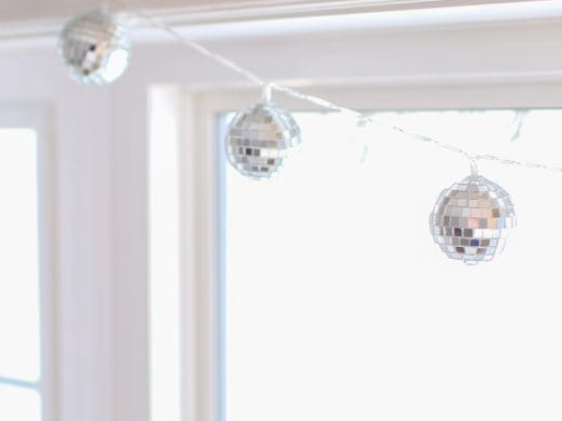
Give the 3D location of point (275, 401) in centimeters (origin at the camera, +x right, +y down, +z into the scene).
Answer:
(-1, 21, 101)

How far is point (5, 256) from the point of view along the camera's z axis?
1194mm

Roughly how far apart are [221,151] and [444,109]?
26cm

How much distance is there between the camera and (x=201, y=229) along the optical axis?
1016 millimetres

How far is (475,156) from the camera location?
25.4 inches

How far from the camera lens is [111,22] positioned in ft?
2.54

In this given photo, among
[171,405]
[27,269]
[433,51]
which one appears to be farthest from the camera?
[27,269]

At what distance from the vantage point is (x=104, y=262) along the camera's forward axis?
999mm

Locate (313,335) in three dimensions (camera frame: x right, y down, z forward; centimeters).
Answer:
(3, 13, 98)

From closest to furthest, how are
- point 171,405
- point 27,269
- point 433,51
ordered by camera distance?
point 433,51, point 171,405, point 27,269

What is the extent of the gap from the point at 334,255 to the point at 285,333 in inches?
4.2

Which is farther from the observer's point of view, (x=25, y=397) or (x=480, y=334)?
(x=25, y=397)

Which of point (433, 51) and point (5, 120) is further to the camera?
point (5, 120)

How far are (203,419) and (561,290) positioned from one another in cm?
42

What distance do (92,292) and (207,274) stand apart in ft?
0.43

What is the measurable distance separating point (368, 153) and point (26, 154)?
18.8 inches

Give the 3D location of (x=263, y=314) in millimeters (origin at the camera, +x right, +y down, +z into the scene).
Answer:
(-19, 114, 1006)

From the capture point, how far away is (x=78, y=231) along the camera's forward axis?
102 cm

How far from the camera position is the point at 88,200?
1.01 m

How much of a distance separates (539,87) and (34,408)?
75cm

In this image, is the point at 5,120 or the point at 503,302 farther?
the point at 5,120

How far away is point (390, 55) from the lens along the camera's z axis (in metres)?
0.82

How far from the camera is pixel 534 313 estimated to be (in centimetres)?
86
